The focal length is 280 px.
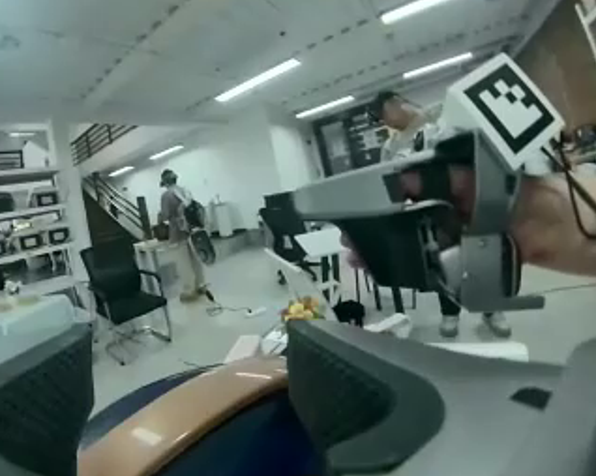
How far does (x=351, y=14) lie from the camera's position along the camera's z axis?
2.707 m

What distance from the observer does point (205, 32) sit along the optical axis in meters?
2.243

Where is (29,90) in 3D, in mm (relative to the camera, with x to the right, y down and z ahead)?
(-2802, -1567, 1839)

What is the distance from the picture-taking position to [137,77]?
8.546ft

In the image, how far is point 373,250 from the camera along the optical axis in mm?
216

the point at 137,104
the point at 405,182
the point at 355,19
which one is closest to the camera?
the point at 405,182

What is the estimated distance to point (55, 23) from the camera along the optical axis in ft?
4.011

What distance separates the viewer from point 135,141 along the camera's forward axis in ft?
15.269

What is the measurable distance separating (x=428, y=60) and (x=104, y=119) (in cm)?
534.2

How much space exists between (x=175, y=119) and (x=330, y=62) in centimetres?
268.7

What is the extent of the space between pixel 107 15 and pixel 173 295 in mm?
3246

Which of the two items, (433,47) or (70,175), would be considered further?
(433,47)

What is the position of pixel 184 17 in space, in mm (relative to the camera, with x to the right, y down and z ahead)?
(-827, -1854, 1799)

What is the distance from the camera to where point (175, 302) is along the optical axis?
124.41 inches

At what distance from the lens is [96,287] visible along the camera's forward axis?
1.855 metres

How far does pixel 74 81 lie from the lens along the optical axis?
211.5 centimetres

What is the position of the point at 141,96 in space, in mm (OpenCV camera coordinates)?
(-2048, -1947, 3124)

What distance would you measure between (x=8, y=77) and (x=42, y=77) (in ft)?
1.188

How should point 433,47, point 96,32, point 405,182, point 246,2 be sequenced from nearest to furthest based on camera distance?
1. point 405,182
2. point 96,32
3. point 246,2
4. point 433,47

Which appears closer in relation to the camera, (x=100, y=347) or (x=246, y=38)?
(x=100, y=347)

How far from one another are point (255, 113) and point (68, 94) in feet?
10.393

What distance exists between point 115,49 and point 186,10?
2.853ft

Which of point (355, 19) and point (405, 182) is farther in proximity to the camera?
point (355, 19)
